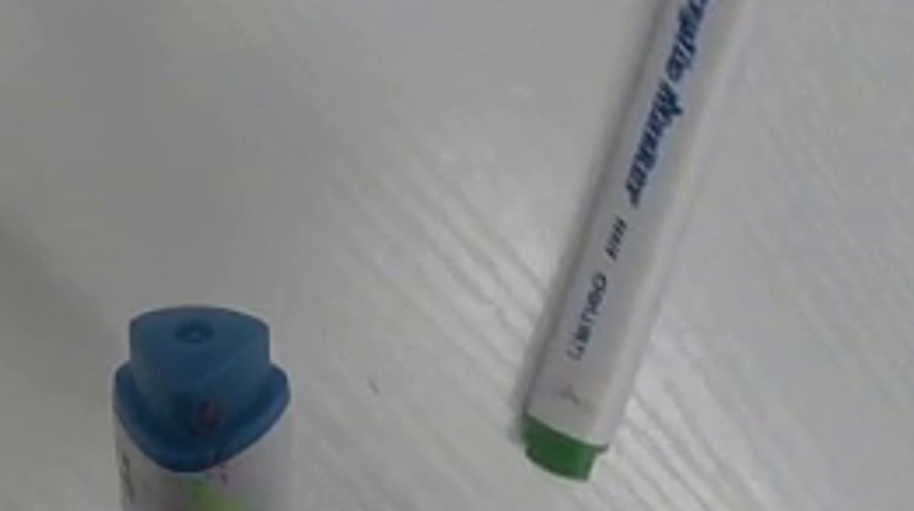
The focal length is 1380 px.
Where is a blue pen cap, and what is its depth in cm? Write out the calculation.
Location: (204, 390)
Opposite edges: (113, 390), (288, 390)
Apparent span = 288 - 113 = 175 px
Physical span ≈ 1.4 cm
Distance from the camera = focal length · physical span / apparent span = 1380 · 1.4 / 175 = 11.0 cm
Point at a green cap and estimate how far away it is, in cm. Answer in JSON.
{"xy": [562, 453], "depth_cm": 19.8}
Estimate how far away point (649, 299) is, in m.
0.188
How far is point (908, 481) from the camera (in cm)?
21.5
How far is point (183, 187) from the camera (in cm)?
18.2
